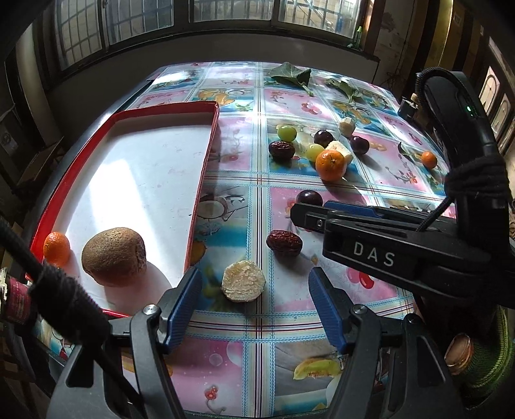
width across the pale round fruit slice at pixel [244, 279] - 3.1 centimeters
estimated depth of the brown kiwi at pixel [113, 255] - 11.1 centimeters
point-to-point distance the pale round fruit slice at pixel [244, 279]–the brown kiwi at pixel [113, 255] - 9.5 centimeters
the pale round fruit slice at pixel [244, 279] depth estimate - 13.3 centimeters
